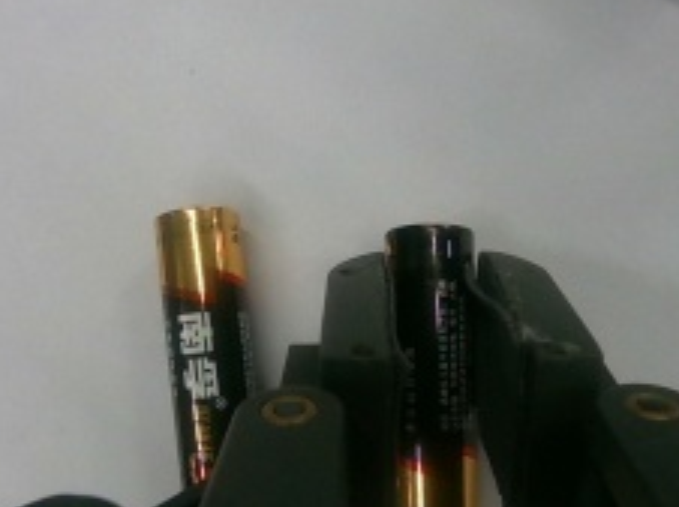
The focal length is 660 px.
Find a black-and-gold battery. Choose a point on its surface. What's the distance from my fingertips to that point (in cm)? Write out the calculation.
Where the fingertips would meet: at (435, 361), depth ≈ 11.2 cm
Black-and-gold battery: at (199, 232), depth ≈ 10.7 cm
Forward = object depth − fingertip depth = 10.7 − 11.2 = -0.5 cm
Right of the fingertips ≈ -3.9 cm
Down from the fingertips ≈ -2.1 cm
Total distance = √(forward² + right² + down²) = √((-0.5)² + (-3.9)² + (-2.1)²) = 4.5 cm
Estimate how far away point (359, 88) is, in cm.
11.6
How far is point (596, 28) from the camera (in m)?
0.11
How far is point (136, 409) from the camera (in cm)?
12.0
